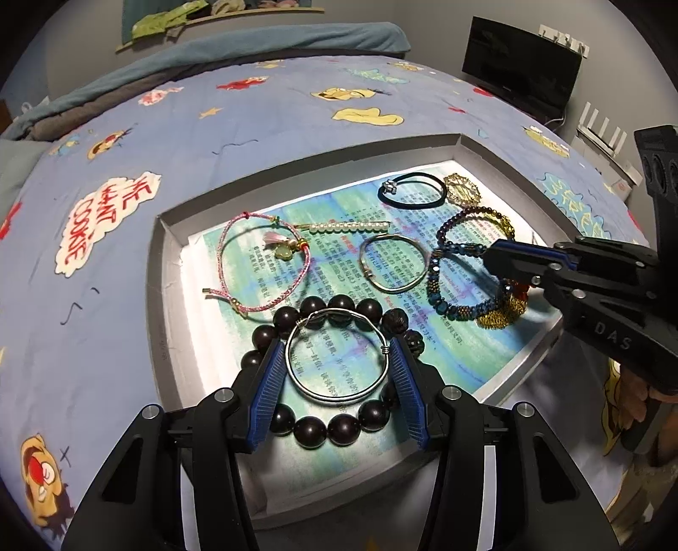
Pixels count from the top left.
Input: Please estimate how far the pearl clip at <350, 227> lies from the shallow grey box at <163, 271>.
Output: approximately 12.8 cm
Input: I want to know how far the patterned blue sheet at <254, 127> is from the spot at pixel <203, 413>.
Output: approximately 33.4 cm
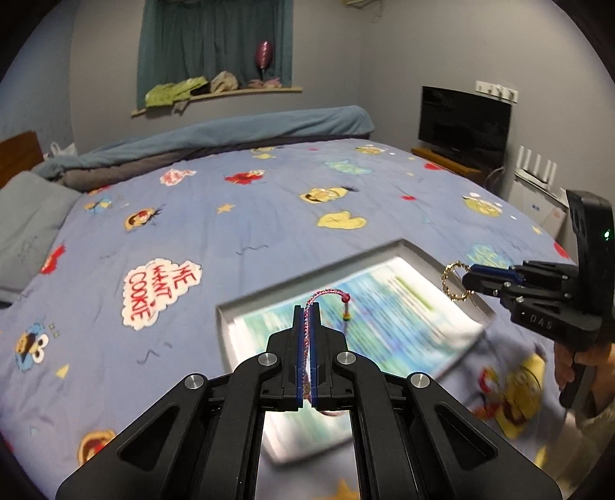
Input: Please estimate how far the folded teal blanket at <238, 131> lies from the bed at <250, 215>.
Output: approximately 71.0 cm
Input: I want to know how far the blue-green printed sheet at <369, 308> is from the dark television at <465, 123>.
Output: approximately 152.5 cm
